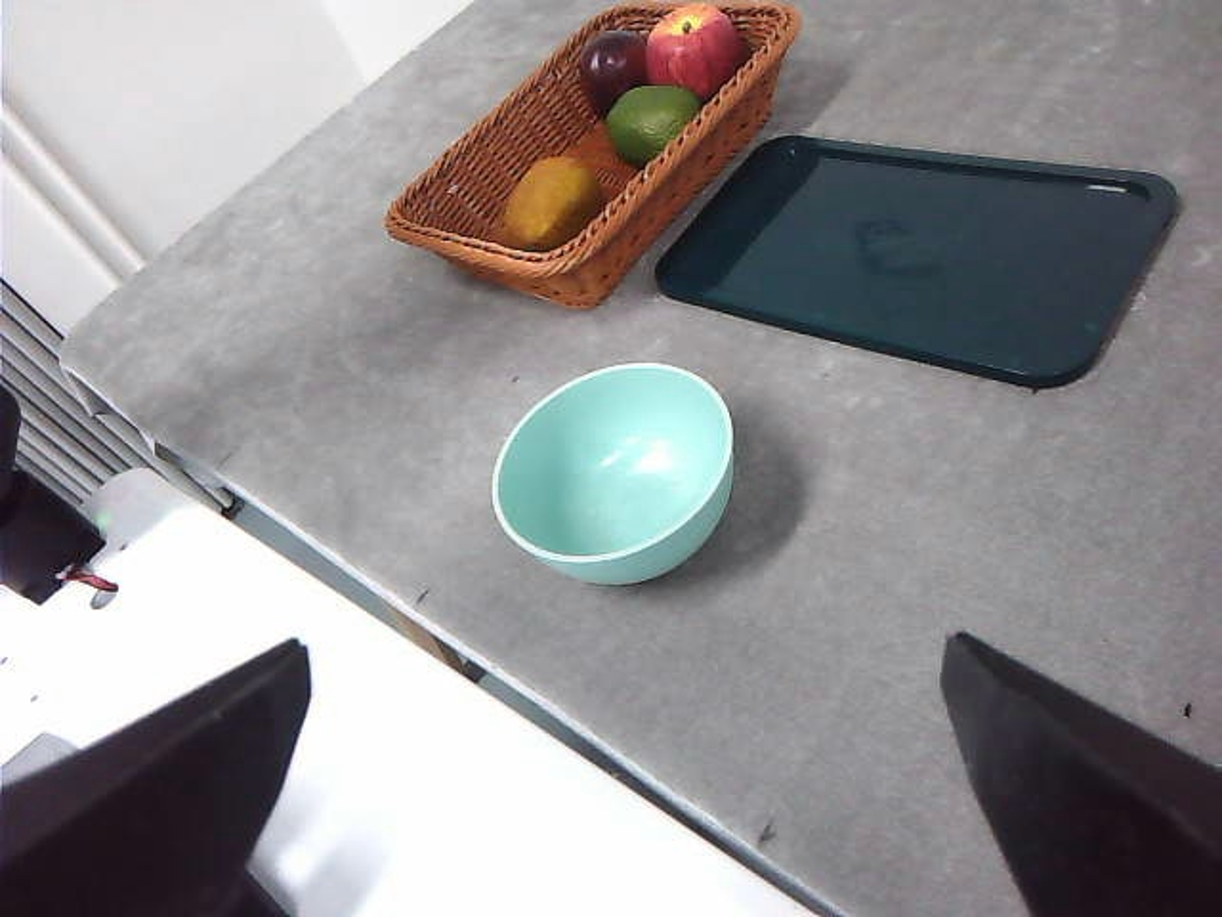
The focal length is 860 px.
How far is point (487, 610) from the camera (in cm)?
44.3
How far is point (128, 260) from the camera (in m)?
1.425
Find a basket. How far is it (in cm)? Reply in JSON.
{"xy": [478, 191], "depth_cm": 64.6}
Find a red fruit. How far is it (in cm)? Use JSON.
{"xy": [697, 37], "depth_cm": 59.6}
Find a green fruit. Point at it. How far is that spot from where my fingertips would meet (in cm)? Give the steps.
Where the fingertips would meet: pixel (633, 663), depth ≈ 12.3 cm
Green fruit: pixel (653, 121), depth ≈ 58.6 cm
Ahead = object depth - fingertip depth = 58.6 - 12.3 = 46.3 cm
Right of the fingertips ≈ 1.8 cm
Down from the fingertips ≈ -25.7 cm
Distance = √(ahead² + right² + down²) = √(46.3² + 1.8² + (-25.7)²) = 53.0 cm
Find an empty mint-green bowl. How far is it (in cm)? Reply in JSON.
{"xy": [613, 474], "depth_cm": 46.4}
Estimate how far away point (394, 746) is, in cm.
41.1
